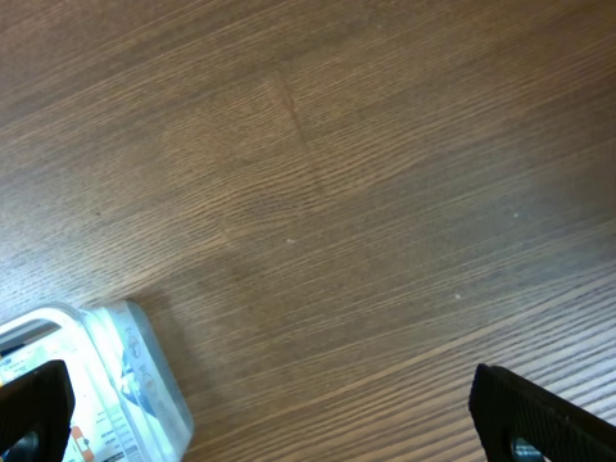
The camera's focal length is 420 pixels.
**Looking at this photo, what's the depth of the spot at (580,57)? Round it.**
30 centimetres.

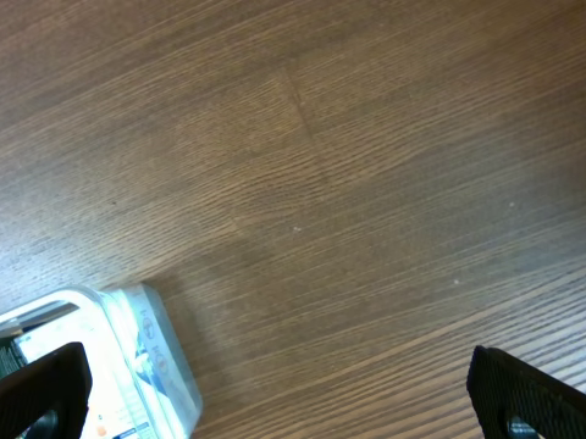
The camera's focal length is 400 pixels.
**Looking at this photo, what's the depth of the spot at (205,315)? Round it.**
30 centimetres.

